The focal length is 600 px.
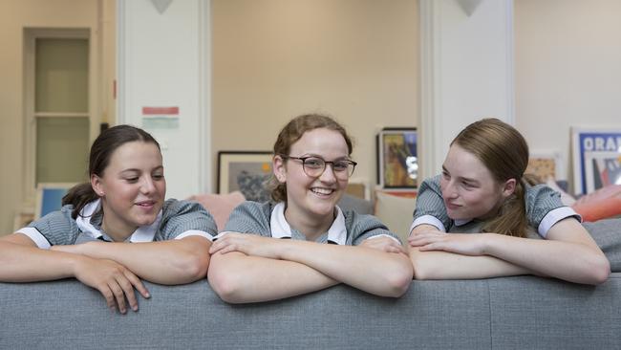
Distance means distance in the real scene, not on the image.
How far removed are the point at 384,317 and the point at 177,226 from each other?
0.66 m

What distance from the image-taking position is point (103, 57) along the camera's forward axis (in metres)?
5.53

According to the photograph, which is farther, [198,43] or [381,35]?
[381,35]

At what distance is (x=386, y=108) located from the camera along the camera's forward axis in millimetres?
6094

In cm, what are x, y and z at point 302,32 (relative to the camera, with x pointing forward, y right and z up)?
(608, -8, 144)

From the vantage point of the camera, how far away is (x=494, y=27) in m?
4.18

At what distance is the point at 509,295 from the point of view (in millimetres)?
1384

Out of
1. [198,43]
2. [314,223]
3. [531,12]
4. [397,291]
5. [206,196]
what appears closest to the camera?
[397,291]

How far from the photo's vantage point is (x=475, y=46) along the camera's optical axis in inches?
165

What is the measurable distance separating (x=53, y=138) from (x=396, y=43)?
151 inches

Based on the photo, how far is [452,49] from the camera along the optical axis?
418 cm

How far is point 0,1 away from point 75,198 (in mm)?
5286

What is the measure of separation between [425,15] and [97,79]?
3.51m

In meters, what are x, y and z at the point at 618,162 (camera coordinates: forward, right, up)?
(5.32, 2.74, 0.11)

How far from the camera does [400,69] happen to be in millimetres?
6137

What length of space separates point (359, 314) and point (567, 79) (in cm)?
496

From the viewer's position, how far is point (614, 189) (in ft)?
8.66

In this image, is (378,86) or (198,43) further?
(378,86)

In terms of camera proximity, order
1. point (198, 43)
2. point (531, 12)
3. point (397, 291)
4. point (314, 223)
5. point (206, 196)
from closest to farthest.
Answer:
1. point (397, 291)
2. point (314, 223)
3. point (206, 196)
4. point (198, 43)
5. point (531, 12)

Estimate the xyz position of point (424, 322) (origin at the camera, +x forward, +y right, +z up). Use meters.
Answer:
(1.37, 0.26, -0.34)

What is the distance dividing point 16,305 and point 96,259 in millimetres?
192

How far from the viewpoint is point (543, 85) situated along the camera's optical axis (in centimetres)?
558
